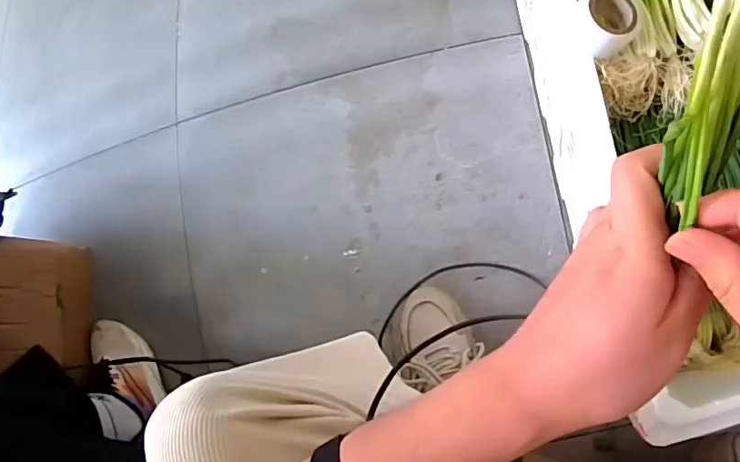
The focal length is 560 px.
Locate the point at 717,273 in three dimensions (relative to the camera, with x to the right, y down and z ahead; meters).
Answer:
(0.129, 0.017, 0.181)

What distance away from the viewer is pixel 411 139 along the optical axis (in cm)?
80.9

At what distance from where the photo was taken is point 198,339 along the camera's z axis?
2.871ft

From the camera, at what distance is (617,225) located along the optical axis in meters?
0.222

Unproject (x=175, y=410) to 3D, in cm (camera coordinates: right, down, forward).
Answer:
(-14.4, 12.2, 36.6)

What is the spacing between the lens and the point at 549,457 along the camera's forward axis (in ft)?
2.174

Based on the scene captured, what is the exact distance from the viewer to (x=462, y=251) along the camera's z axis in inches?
30.46

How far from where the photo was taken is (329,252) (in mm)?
836

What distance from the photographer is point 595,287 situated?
0.724ft

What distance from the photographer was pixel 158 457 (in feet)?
1.146

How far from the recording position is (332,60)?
33.40 inches

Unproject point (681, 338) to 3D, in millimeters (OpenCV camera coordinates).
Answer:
(125, 46, 202)
